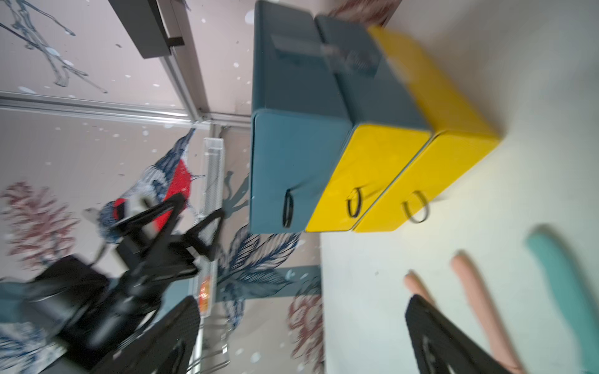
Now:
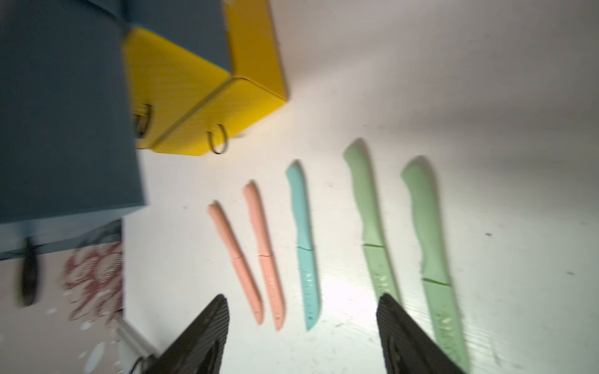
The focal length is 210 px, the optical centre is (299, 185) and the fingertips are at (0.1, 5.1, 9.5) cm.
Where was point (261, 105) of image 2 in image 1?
[466, 155]
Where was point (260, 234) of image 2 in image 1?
[490, 328]
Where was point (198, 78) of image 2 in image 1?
[401, 149]
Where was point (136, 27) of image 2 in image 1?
[358, 126]
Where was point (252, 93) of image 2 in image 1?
[455, 144]
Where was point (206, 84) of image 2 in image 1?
[407, 153]
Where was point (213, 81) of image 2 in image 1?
[414, 147]
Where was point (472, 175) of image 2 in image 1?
out of view
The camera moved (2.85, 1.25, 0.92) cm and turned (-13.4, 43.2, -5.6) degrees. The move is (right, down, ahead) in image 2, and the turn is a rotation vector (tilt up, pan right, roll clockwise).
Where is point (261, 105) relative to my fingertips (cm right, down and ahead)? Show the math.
In image 1: (466, 155)
Lens distortion: small
Without the rotation = (466, 155) rotated by (13.4, -43.2, 5.6) degrees = (288, 120)
Parallax in x = 288 - 261 = 27 px
Pixels from centre = 288 - 299 = -11 px
Depth = (focal length * move right - pixels from centre * move ahead) / parallax = (210 * 2.85 - (-11) * 0.92) / 27 = (598.5 - (-10.12)) / 27 = 608.62 / 27 = 22.5 cm
Right of the camera ≈ -4.1 cm
Down from the camera ≈ -7.9 cm
Offset = (right, down, depth) - fingertips = (-4.1, -7.9, 22.5) - (0.1, 5.1, 9.5) = (-4.2, -13.0, 13.0) cm
Between the fingers? no
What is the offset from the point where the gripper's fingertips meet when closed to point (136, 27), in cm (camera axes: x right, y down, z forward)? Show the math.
In image 1: (358, 126)
Lens distortion: small
Without the rotation = (358, 126) rotated by (13.4, -43.2, 5.6) degrees = (197, 57)
Parallax in x = 197 - 136 = 61 px
Pixels from centre = 197 - 299 = -102 px
Depth = (focal length * move right - pixels from centre * move ahead) / parallax = (210 * 2.85 - (-102) * 0.92) / 61 = (598.5 - (-93.84)) / 61 = 692.34 / 61 = 11.3 cm
Right of the camera ≈ -8.8 cm
Down from the camera ≈ -7.9 cm
Offset = (right, down, depth) - fingertips = (-8.8, -7.9, 11.3) - (0.1, 5.1, 9.5) = (-8.9, -13.0, 1.8) cm
Between the fingers? no
